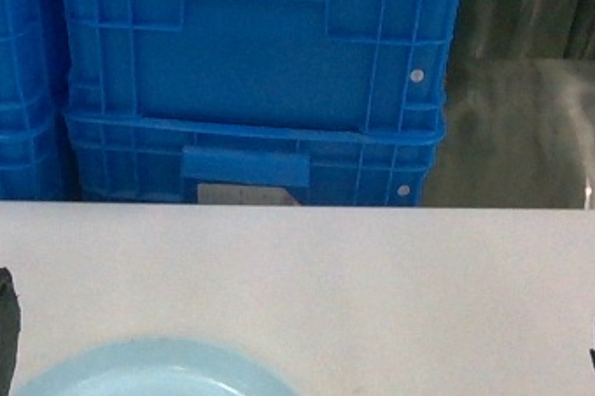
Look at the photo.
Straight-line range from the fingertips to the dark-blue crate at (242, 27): 435 millimeters.
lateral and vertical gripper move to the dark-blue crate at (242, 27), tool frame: 18 millimeters left, then 118 millimeters down.
